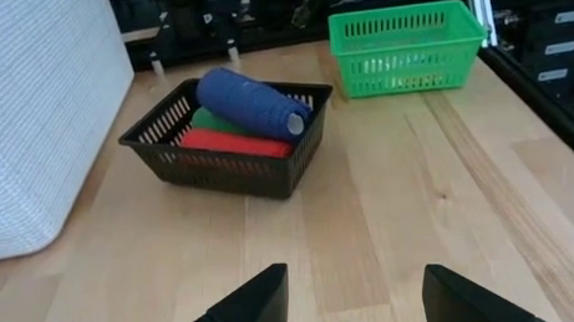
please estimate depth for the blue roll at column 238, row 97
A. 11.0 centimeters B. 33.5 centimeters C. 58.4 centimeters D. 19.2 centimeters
B
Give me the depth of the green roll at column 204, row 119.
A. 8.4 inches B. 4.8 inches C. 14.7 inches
C
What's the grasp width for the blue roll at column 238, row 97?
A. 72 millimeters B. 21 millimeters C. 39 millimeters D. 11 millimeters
C
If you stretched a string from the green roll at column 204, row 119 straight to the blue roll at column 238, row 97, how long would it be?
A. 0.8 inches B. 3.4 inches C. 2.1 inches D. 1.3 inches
C
